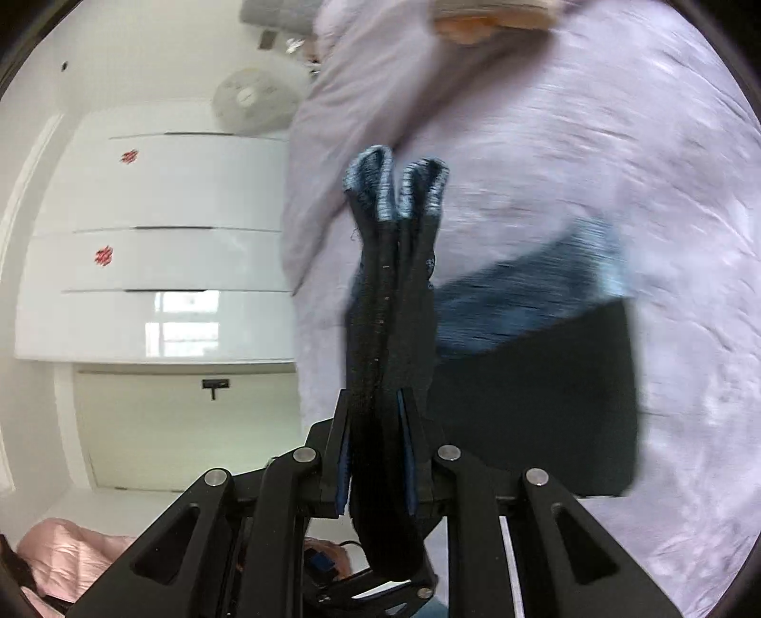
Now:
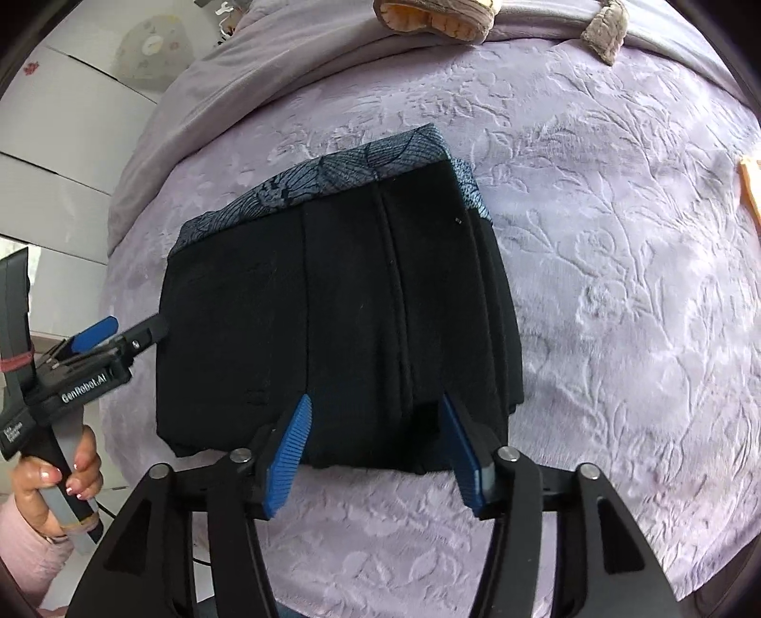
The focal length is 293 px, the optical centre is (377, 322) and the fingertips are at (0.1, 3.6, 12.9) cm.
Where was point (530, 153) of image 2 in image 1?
[662, 185]
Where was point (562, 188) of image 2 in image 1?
[701, 228]
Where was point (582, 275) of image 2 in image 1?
[719, 349]
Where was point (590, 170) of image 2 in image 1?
[727, 196]
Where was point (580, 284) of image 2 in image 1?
[715, 361]
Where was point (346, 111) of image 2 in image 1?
[474, 158]
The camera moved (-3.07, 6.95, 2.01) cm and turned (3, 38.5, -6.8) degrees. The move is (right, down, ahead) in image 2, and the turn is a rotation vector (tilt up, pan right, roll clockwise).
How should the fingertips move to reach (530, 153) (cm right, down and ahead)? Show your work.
Same point in image 1: (662, 185)
Lens distortion: too large to triangulate
Depth by eye ≈ 17.6 cm
Right of the camera ≈ 11.8 cm
Down from the camera ≈ -13.1 cm
Offset = (right, down, depth) − fingertips = (11.8, -13.1, 17.6) − (0.1, 3.6, 12.9) = (11.7, -16.7, 4.7) cm
Between the fingers? no
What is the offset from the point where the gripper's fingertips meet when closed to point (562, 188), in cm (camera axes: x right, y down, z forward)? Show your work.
Same point in image 1: (701, 228)
Lens distortion: too large to triangulate
Depth by eye ≈ 16.7 cm
Right of the camera ≈ 13.6 cm
Down from the camera ≈ -9.9 cm
Offset = (right, down, depth) − fingertips = (13.6, -9.9, 16.7) − (0.1, 3.6, 12.9) = (13.5, -13.5, 3.8) cm
Between the fingers? no
